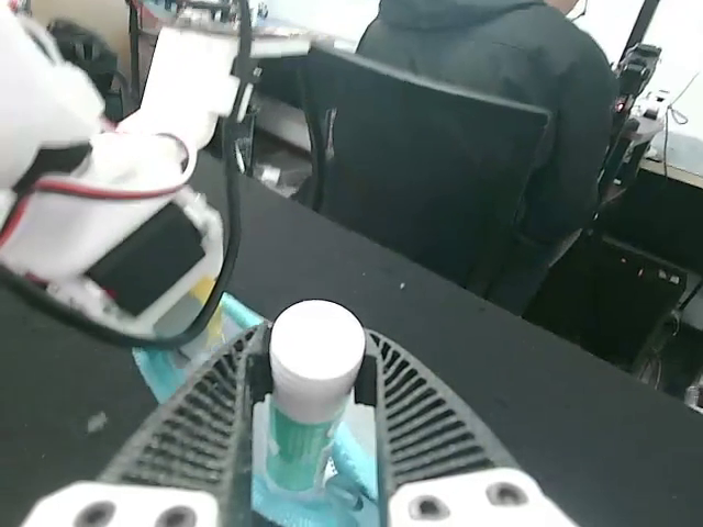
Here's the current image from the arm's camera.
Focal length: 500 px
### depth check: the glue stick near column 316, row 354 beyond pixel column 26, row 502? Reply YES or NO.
NO

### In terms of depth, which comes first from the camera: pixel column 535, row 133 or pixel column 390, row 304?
pixel column 390, row 304

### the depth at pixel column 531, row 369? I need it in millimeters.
401 millimeters

